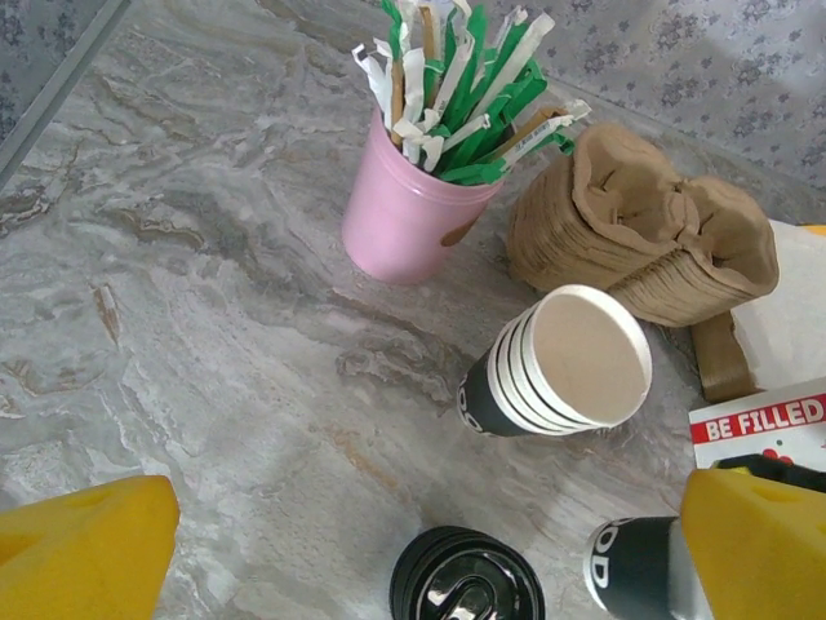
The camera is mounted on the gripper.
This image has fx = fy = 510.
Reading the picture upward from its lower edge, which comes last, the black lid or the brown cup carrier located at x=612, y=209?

the brown cup carrier

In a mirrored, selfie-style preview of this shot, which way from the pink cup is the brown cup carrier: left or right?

left

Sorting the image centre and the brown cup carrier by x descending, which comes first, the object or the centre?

the object

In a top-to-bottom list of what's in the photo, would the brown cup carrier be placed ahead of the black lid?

yes

